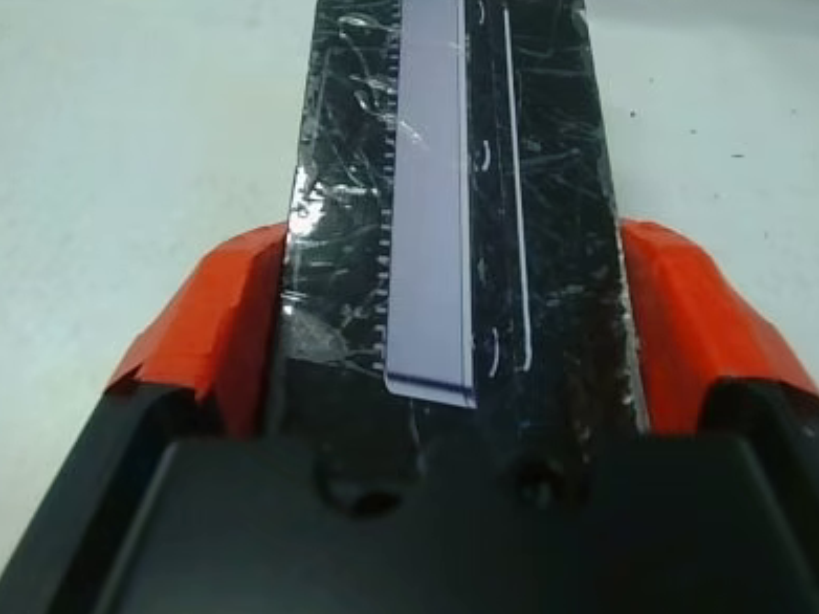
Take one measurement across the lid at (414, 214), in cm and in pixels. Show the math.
Actual size: about 5.9 cm
Edge pixels: (291, 206), (617, 229)
Size in the image = sqrt((617 - 291)^2 + (229 - 206)^2) = 327 px
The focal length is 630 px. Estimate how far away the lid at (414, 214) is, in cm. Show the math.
Distance from the camera = focal length * actual size / size in the image = 630 * 5.9 / 327 = 11.4 cm
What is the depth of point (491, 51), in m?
0.13
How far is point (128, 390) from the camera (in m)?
0.08
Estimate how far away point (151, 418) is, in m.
0.07
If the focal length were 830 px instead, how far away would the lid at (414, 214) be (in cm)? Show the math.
Distance from the camera = focal length * actual size / size in the image = 830 * 5.9 / 327 = 15.0 cm
